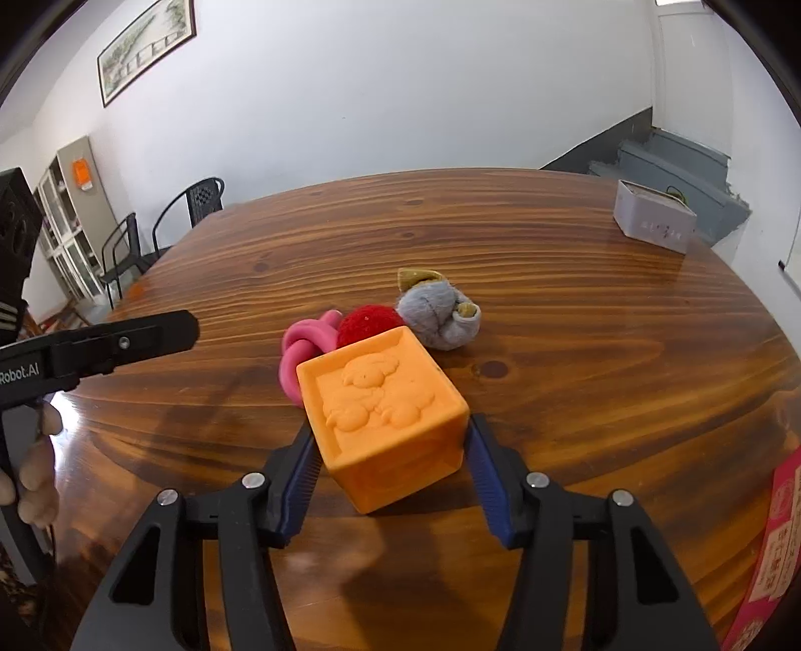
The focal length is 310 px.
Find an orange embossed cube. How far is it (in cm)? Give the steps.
Pixel: (388, 419)
Opposite edges: (318, 445), (454, 386)
Size in pixels = sqrt((454 - 318)**2 + (445 - 386)**2) = 148 px
Actual size ~ 5.2 cm
Depth = focal length * actual size / size in pixels = 310 * 5.2 / 148 = 10.9 cm
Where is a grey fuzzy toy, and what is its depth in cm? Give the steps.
Pixel: (429, 304)
Opposite edges: (399, 281), (469, 341)
Size in pixels = sqrt((469 - 399)**2 + (341 - 281)**2) = 92 px
Actual size ~ 5.6 cm
Depth = focal length * actual size / size in pixels = 310 * 5.6 / 92 = 18.9 cm
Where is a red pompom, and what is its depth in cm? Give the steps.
Pixel: (365, 322)
Opposite edges: (338, 331), (395, 311)
Size in pixels = sqrt((395 - 338)**2 + (331 - 311)**2) = 60 px
Actual size ~ 3.1 cm
Depth = focal length * actual size / size in pixels = 310 * 3.1 / 60 = 16.0 cm
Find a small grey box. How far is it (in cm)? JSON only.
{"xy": [638, 207], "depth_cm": 25.9}
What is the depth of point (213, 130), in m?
1.343
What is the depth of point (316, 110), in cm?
130.7
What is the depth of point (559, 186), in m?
0.436
